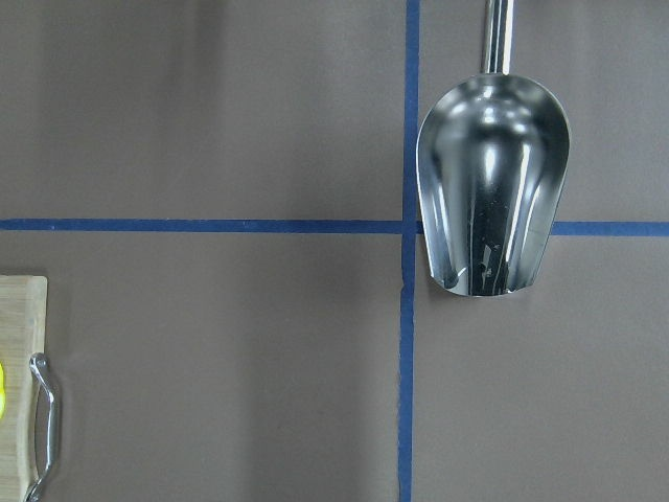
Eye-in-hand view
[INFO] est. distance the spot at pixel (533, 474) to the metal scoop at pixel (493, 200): 193 millimetres.
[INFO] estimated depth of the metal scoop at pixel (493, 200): 321 millimetres.
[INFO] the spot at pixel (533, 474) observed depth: 337 millimetres.
